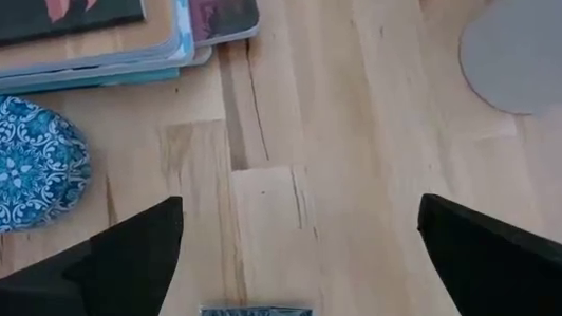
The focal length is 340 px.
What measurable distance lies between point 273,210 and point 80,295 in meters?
0.141

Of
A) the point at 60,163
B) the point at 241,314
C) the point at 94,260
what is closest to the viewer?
the point at 94,260

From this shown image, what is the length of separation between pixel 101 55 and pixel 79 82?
0.042 metres

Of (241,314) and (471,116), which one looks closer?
(241,314)

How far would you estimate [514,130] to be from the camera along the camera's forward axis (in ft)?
0.704

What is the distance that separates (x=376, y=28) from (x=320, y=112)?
2.64 inches

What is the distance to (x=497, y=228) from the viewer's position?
0.082 meters

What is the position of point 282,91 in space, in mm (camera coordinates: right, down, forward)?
(1, -40, 204)

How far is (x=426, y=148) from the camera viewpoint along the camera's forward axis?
0.208 metres

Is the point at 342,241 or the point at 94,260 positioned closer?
the point at 94,260

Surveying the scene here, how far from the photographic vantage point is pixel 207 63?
203 mm

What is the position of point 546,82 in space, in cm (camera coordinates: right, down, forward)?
(13.5, -3.8, 17.6)

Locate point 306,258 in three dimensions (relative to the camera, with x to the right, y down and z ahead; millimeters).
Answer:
(14, 56, 192)

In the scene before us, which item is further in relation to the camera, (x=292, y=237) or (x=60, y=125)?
(x=292, y=237)

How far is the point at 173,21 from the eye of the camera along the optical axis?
0.532 feet

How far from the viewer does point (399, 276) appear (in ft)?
0.642

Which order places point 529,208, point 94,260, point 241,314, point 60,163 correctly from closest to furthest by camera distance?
point 94,260 → point 60,163 → point 241,314 → point 529,208

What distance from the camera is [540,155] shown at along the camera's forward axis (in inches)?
8.41

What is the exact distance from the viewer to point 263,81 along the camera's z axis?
0.204m

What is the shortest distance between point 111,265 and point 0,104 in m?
0.134

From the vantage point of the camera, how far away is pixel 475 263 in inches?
3.30

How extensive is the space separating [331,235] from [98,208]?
0.130m

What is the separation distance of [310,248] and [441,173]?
0.090 m
